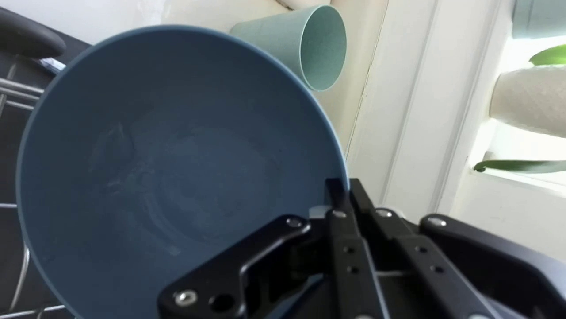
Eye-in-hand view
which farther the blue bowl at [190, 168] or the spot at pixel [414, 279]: the blue bowl at [190, 168]
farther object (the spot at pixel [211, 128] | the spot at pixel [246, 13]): the spot at pixel [246, 13]
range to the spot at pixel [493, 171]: 41.8 cm
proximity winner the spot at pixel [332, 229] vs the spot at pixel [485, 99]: the spot at pixel [332, 229]
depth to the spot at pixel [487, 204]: 39.9 cm
